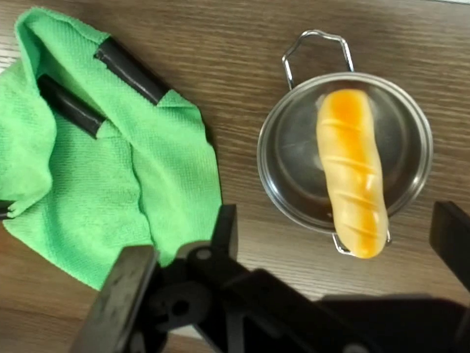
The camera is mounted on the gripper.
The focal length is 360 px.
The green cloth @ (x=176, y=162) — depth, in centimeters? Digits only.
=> 25.0
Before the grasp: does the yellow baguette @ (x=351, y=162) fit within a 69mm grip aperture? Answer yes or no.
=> Yes
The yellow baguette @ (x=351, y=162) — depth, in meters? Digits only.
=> 0.200
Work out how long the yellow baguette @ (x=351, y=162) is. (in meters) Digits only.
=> 0.100
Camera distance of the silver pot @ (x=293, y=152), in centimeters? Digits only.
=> 24.3
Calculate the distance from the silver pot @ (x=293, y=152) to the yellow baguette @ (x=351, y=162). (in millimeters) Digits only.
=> 53
